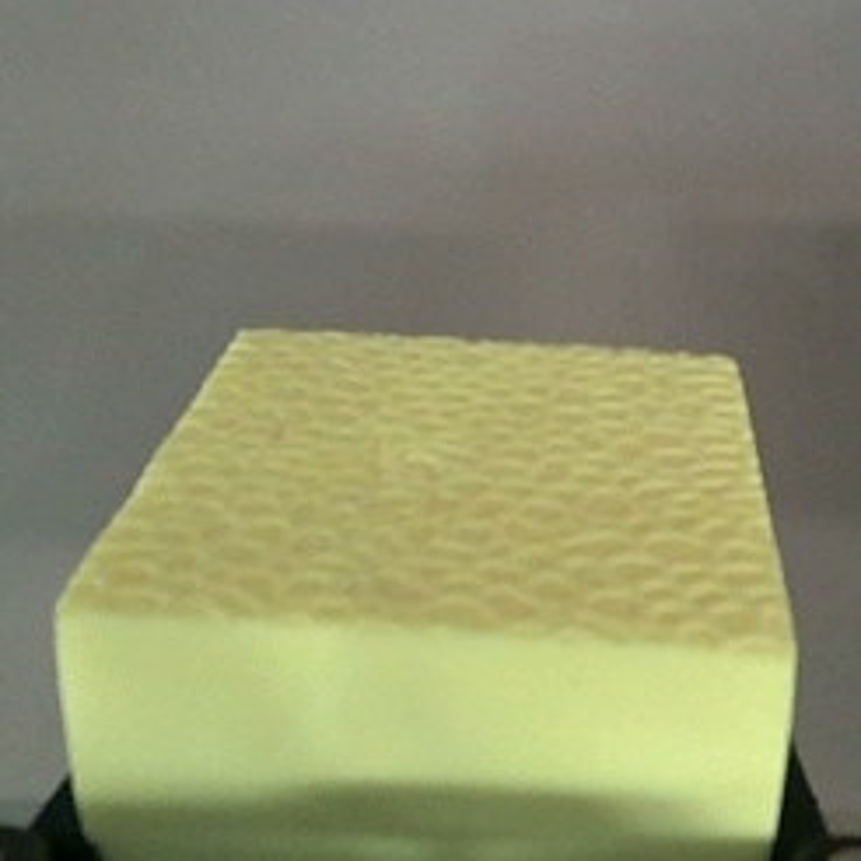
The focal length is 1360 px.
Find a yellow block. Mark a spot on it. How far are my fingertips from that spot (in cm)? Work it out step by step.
Where the fingertips would meet: pixel (457, 776), depth ~ 16.4 cm
Yellow block: pixel (428, 649), depth ~ 10.7 cm
Ahead = object depth - fingertip depth = 10.7 - 16.4 = -5.7 cm
Right of the fingertips ~ 0.1 cm
Down from the fingertips ~ -3.2 cm
Straight-line distance = sqrt(ahead**2 + right**2 + down**2) = sqrt((-5.7)**2 + 0.1**2 + (-3.2)**2) = 6.5 cm
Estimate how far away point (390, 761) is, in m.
0.110
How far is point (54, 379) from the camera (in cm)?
28.6
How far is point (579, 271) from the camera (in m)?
0.267
